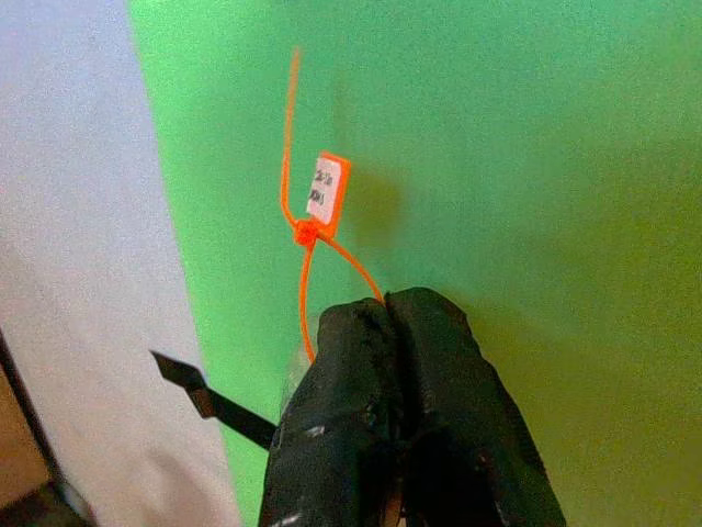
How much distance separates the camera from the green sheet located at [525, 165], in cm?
8.1 centimetres
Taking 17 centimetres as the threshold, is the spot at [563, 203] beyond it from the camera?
no
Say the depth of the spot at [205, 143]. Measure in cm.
14.1 centimetres
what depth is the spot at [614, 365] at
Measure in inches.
3.3 inches
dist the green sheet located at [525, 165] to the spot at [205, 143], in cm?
10.0 centimetres
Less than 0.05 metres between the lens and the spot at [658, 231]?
no
